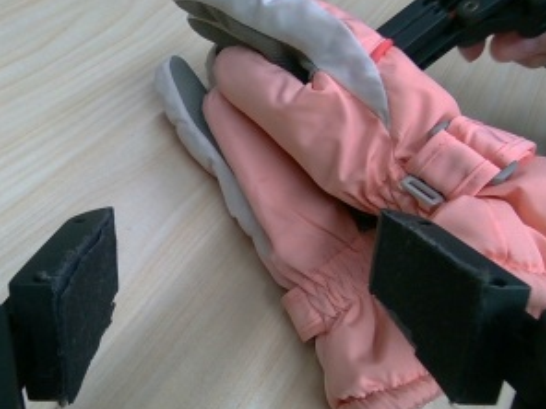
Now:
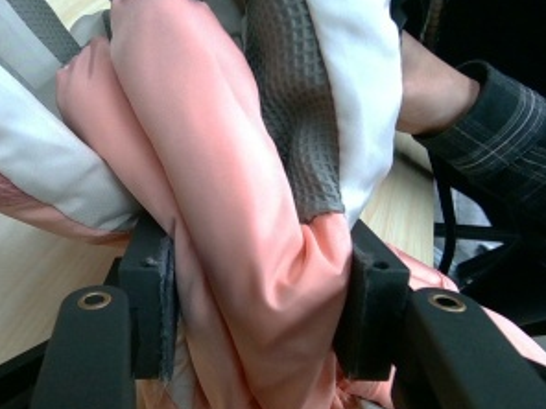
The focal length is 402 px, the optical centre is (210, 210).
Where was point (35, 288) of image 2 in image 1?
[190, 214]
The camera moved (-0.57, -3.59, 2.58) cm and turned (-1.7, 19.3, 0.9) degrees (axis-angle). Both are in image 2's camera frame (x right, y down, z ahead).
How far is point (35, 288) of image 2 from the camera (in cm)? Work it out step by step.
In image 1: (190, 214)
Lens distortion: small
Corrected for the turn = (190, 214) rotated by (1.7, -19.3, -0.9) degrees = (46, 203)
Shift in y = 203 - 288 = -85 px
Pixels from centre = 203 - 210 = -7 px
Depth = (focal length · move down - pixels from centre · move ahead) / shift = (402 · (-3.59) - (-7) · 2.58) / (-85) = (-1443.18 - (-18.06)) / (-85) = -1425.12 / (-85) = 16.8 cm
